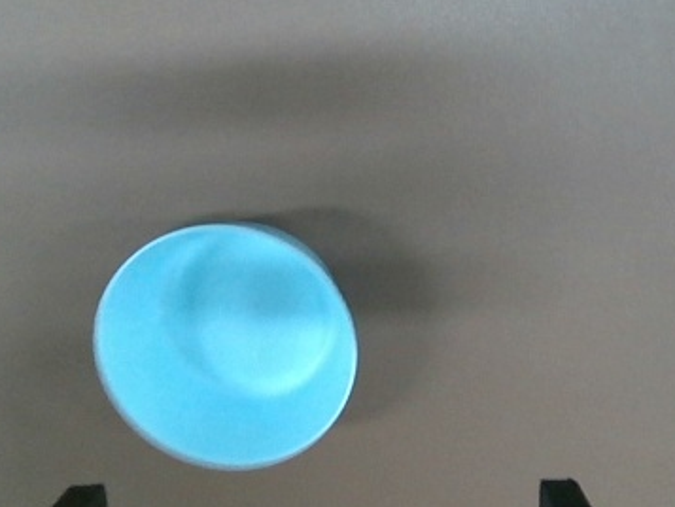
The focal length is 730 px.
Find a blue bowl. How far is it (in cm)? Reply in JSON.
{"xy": [224, 322], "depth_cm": 36.1}
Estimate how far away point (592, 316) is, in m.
0.349
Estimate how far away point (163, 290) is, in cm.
35.3
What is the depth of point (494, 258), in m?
0.344
